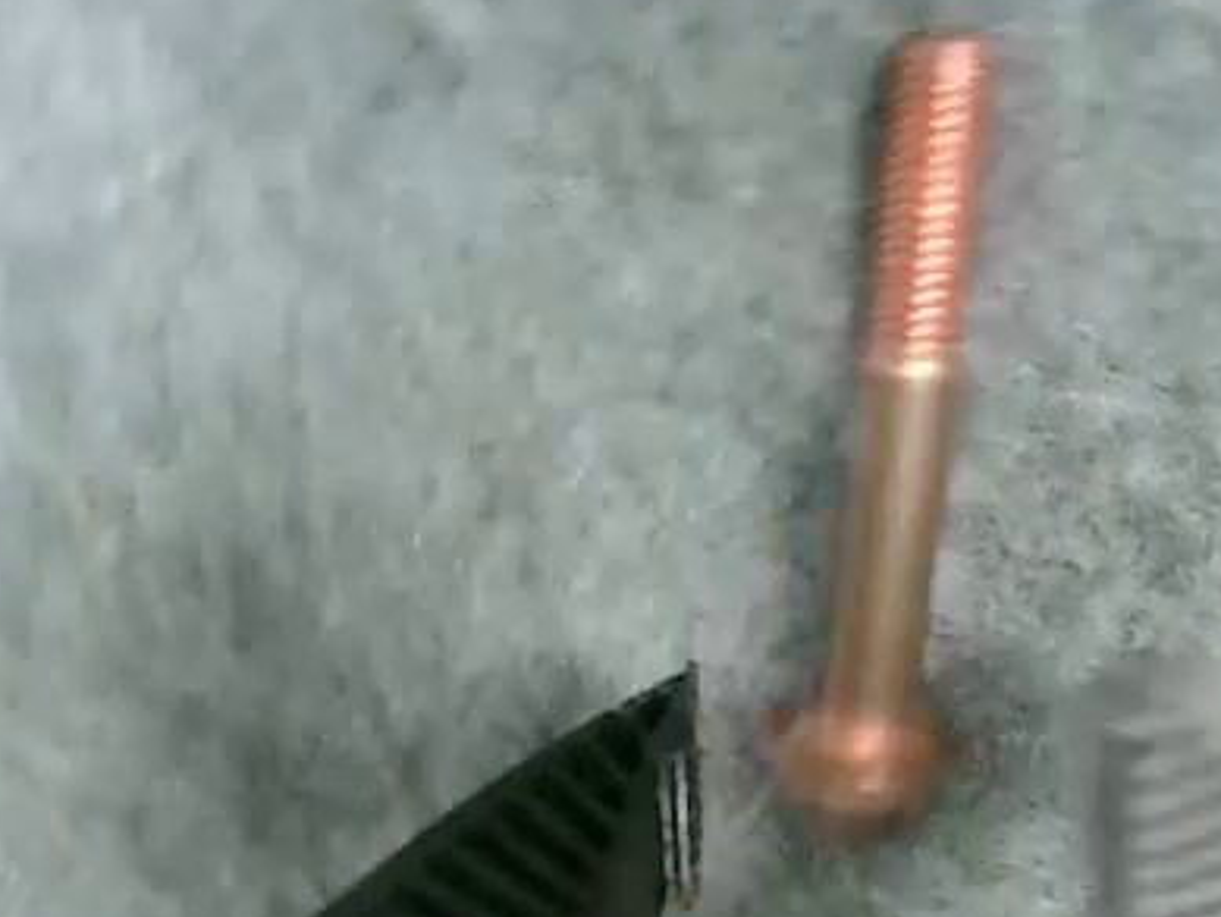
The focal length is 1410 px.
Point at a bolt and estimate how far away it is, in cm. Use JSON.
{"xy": [899, 431], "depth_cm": 13.3}
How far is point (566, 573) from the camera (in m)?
0.153
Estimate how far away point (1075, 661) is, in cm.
14.6
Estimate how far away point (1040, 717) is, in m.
0.149
